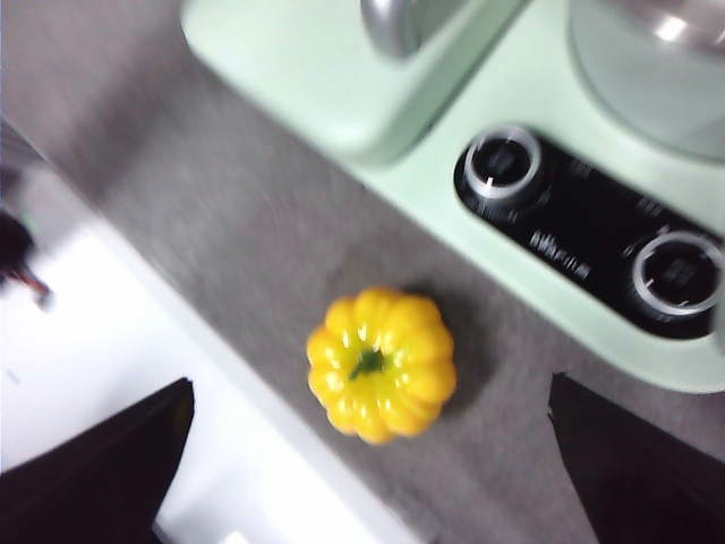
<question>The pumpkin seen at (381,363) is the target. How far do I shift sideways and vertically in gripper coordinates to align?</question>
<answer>0.4 cm right and 7.0 cm down</answer>
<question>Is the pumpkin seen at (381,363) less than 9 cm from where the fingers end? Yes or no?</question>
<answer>no</answer>
